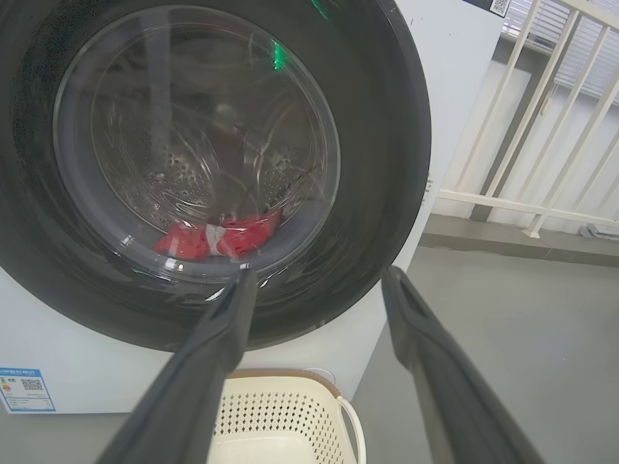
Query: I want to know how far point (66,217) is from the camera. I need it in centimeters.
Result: 34.8 centimeters
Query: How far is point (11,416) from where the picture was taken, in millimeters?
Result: 495 millimeters
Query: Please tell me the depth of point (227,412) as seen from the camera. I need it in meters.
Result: 0.524 meters
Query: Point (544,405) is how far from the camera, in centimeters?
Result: 72.5 centimeters
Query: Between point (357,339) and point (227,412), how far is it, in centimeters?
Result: 25.6 centimeters
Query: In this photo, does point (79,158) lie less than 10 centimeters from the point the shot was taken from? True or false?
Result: false
